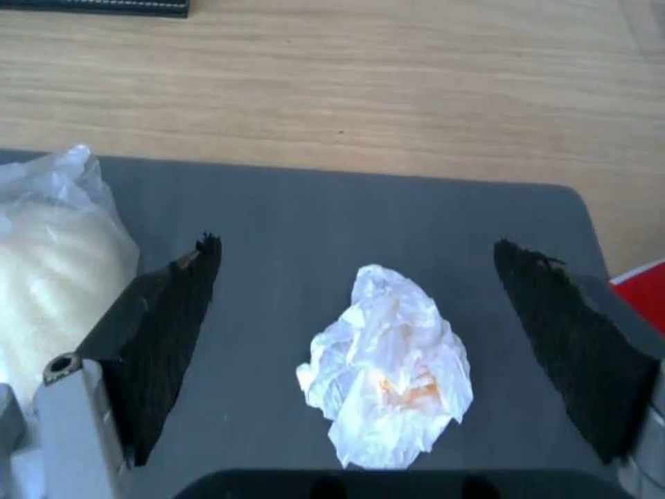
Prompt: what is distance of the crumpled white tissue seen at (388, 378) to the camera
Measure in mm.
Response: 164

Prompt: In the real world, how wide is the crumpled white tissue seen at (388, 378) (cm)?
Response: 7.9

